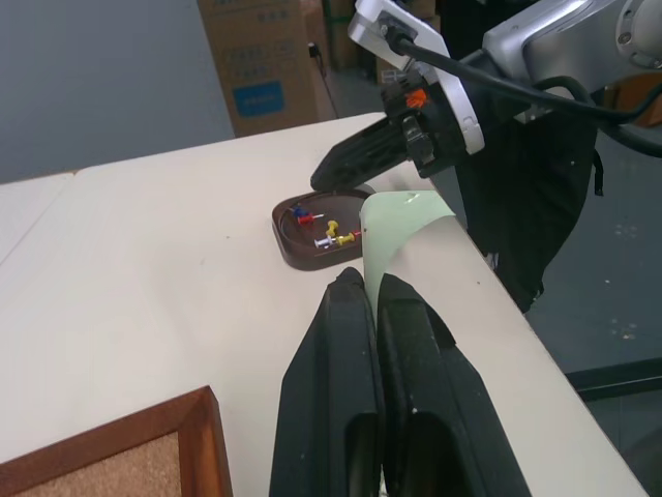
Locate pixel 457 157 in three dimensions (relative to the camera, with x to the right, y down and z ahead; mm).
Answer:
(77, -57, 249)

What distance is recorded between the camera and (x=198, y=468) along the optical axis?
0.174 meters

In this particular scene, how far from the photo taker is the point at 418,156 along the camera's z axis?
0.245 m

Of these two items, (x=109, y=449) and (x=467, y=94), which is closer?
(x=109, y=449)

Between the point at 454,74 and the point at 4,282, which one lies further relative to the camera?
the point at 4,282

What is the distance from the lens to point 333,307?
0.075m

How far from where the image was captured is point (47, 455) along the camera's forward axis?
7.37 inches

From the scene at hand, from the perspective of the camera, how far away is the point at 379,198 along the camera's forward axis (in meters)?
0.096

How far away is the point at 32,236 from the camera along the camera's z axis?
0.392m

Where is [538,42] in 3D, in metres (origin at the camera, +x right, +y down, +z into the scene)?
(0.117, -0.118, 0.228)

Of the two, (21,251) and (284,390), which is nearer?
(284,390)

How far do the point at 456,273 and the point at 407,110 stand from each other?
0.118 metres

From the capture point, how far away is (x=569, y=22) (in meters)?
0.223

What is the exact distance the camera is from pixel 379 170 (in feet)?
0.964

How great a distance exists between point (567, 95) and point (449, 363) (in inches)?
8.98

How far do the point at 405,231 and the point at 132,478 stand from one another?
17.0cm

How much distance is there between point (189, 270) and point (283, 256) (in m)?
0.073

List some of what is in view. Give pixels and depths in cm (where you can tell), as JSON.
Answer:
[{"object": "cardboard box", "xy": [257, 100]}, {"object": "green note", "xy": [398, 233], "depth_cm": 8.9}]
